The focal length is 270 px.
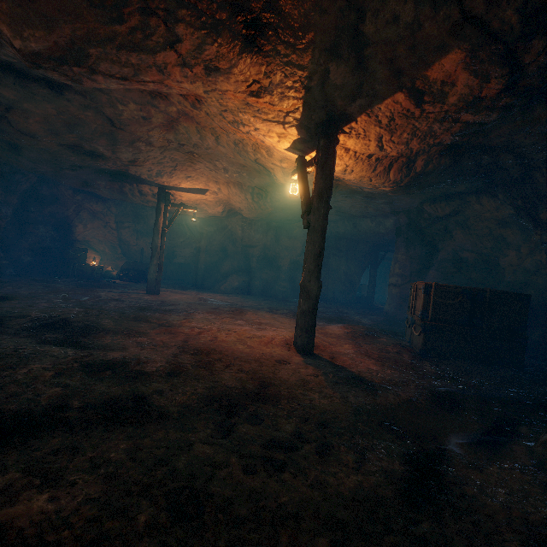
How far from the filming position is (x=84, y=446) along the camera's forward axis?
217cm

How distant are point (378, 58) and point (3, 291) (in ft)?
37.0

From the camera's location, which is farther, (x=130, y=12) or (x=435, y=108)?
(x=435, y=108)

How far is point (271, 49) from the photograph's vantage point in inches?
163

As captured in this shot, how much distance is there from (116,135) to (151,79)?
384 centimetres

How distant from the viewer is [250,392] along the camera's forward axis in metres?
3.47

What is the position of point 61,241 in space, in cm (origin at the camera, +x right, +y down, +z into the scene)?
(-1341, -203, 1734)

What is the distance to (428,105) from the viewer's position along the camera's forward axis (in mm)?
4789

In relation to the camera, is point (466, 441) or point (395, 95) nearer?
point (466, 441)

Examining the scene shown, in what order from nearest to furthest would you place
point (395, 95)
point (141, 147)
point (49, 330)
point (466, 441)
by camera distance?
point (466, 441)
point (395, 95)
point (49, 330)
point (141, 147)

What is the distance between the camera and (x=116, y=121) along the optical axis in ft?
24.1

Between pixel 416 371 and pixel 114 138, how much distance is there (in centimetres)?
992

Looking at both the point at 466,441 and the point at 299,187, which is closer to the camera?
the point at 466,441

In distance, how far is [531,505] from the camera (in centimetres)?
199

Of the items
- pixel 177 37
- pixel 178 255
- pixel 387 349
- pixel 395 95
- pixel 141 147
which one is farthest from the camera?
pixel 178 255

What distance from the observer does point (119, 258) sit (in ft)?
64.8

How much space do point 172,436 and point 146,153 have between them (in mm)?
9562

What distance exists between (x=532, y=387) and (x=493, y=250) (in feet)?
22.5

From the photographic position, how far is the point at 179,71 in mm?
4648

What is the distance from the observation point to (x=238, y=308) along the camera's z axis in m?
9.43

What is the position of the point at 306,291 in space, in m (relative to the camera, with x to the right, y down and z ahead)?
(0.66, 0.37, 5.51)

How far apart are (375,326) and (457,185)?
551 centimetres

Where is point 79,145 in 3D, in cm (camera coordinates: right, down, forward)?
(-603, -398, 852)
